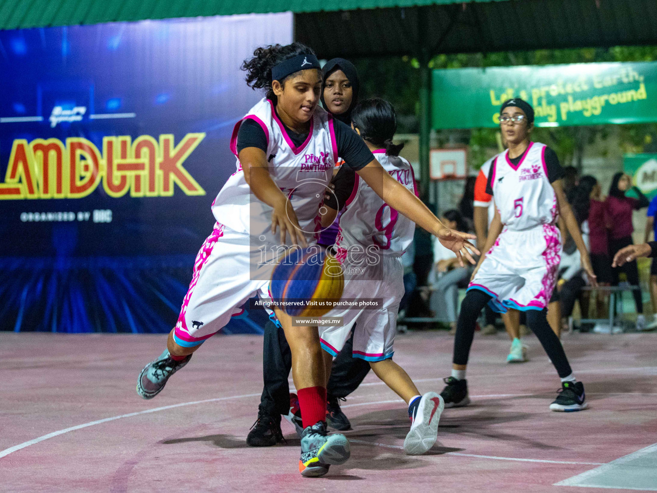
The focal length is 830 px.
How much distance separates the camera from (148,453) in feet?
14.2

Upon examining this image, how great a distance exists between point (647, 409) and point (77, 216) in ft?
26.8

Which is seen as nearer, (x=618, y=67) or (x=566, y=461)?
(x=566, y=461)

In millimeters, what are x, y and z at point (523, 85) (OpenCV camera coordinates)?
(3095, -2557, 13243)

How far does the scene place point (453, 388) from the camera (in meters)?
5.74

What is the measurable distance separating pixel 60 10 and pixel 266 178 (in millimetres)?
9165

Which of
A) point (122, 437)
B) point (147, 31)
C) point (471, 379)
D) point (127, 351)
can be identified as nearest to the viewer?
point (122, 437)

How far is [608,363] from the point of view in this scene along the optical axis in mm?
8143

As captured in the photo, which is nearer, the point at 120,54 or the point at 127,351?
the point at 127,351

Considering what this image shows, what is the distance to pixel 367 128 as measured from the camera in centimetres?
484

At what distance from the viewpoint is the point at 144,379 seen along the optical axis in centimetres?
455

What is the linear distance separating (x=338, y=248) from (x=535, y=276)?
6.08 ft

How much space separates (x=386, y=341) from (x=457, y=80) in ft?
30.9

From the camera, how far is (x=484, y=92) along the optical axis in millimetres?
13218

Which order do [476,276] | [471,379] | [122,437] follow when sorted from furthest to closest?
[471,379] > [476,276] > [122,437]

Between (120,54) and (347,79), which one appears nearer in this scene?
(347,79)

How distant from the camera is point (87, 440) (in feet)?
15.3

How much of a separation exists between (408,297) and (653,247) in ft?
20.9

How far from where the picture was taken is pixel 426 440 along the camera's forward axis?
411 centimetres

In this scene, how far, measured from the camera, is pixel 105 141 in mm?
11199

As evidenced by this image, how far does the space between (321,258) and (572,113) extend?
32.8 feet

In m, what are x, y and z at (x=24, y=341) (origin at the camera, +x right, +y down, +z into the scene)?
(-3.83, 1.20, 10.41)

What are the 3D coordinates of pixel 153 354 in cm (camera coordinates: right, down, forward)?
(-192, 118, 910)
